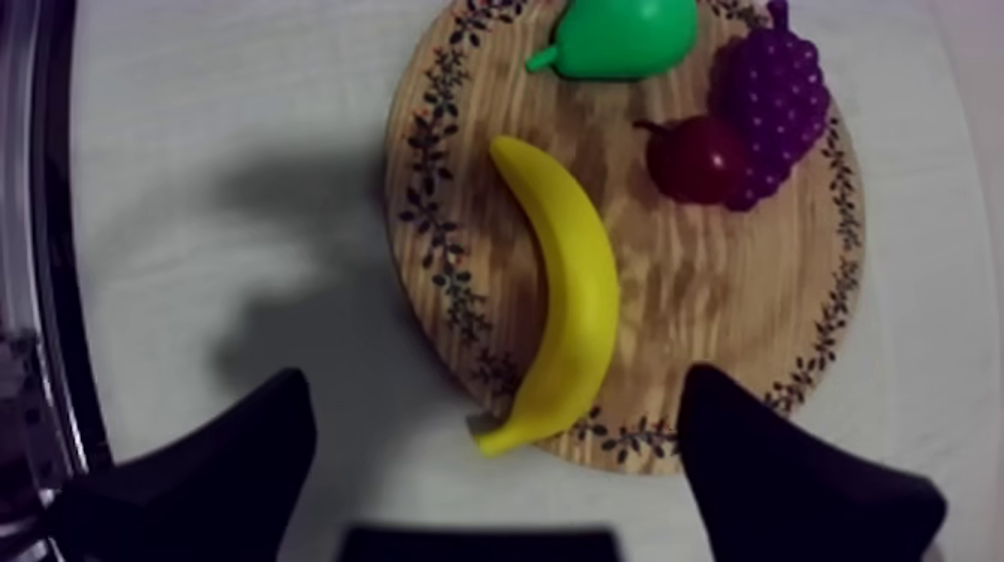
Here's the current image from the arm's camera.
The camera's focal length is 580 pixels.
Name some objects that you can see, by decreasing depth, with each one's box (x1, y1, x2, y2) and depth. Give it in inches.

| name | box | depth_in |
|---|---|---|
| round wooden board | [385, 0, 864, 474] | 12.6 |
| purple grape bunch | [716, 0, 831, 211] | 11.1 |
| red cherry | [635, 117, 747, 205] | 10.7 |
| green toy fruit | [526, 0, 698, 79] | 10.5 |
| yellow banana | [475, 136, 620, 456] | 9.9 |

